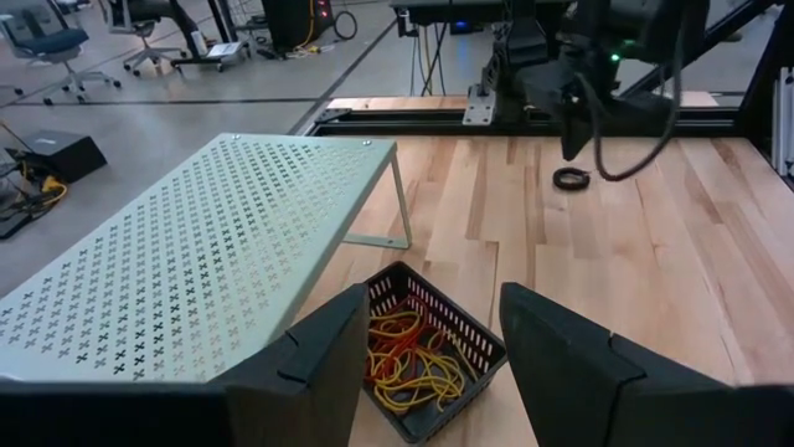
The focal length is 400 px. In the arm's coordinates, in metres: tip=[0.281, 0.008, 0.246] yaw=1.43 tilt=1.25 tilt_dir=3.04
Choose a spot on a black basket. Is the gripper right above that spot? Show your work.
Black basket: at (398, 283)
Going straight down, the gripper lands: below the image
Gap right in the image ≈ -0.041 m
Gap up in the image ≈ 0.225 m
Image right, in the arm's axes = (cos(yaw), sin(yaw)) = (cos(1.43), sin(1.43)) = (0.140, 0.990)
Image up, in the arm's axes = (-sin(yaw), cos(yaw)) = (-0.990, 0.140)
Move = gap right · image right + gap up · image up = -0.041 · (0.140, 0.990) + 0.225 · (-0.990, 0.140) = (-0.228, -0.009) m
Target = tip + move = (0.281, 0.008) + (-0.228, -0.009) = (0.053, -0.001) m
Distance to move = √((-0.228)² + (-0.009)²) = 0.228 m
Lined up (within 0.02 m)? 0.228 ≥ 0.02, so no
